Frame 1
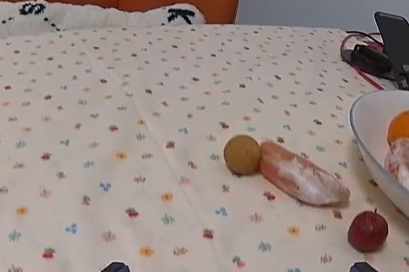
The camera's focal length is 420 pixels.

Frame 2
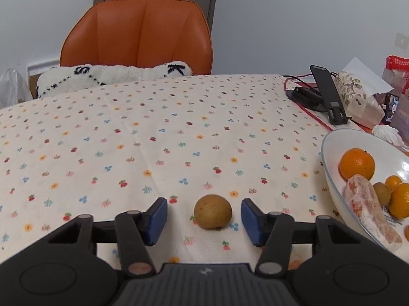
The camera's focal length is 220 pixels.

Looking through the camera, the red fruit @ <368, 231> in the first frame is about 23.9 centimeters away.
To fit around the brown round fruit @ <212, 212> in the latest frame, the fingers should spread 2.8 centimeters.
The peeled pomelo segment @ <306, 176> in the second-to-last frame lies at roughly 26.8 centimeters from the camera.
